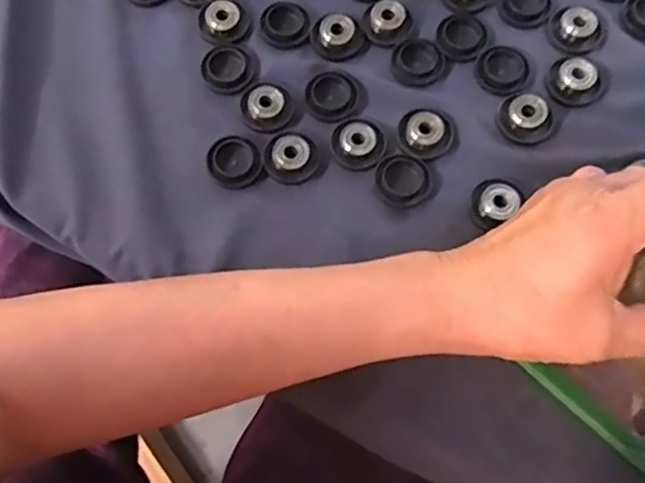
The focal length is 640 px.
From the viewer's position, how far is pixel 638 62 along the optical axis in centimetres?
40.7

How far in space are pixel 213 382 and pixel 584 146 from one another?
0.26 m

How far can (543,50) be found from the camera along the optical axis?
41.5cm

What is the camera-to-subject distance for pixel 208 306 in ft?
0.93

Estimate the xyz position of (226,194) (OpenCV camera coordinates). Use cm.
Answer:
(-5.8, -2.8, 38.2)

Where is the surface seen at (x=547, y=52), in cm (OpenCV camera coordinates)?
(14.1, -11.9, 41.5)

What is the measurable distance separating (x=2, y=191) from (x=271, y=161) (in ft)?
0.54

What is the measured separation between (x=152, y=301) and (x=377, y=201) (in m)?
0.16

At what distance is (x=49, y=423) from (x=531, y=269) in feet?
0.70

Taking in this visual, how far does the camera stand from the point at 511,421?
0.35 meters

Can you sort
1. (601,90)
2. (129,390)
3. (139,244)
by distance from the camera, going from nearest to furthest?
(129,390) < (139,244) < (601,90)

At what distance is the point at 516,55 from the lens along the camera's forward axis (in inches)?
15.98

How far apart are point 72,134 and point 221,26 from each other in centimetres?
11.7

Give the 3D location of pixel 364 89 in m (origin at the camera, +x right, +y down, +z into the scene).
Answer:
(0.026, -0.095, 0.405)

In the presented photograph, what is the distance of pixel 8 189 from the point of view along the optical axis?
38.1 cm

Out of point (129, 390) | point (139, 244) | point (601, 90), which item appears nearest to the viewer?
point (129, 390)

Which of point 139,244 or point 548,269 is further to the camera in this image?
point 139,244

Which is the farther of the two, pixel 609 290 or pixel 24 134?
pixel 24 134

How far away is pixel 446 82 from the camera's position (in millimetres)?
410

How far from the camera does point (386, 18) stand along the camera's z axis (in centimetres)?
41.3

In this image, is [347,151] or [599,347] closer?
[599,347]

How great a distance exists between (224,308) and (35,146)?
0.627ft

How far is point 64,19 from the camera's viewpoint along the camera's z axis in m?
0.41
